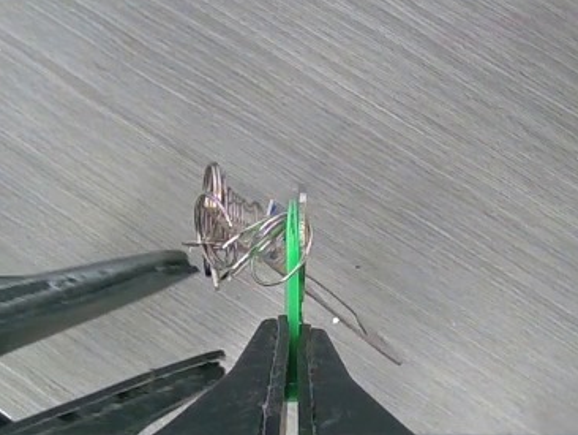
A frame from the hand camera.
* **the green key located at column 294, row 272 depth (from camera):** 13.6 cm.
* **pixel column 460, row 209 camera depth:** 43.0 cm.
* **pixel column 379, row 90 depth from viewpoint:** 44.1 cm.
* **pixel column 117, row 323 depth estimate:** 43.8 cm.
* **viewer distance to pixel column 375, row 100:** 44.1 cm.
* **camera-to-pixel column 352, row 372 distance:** 42.5 cm.
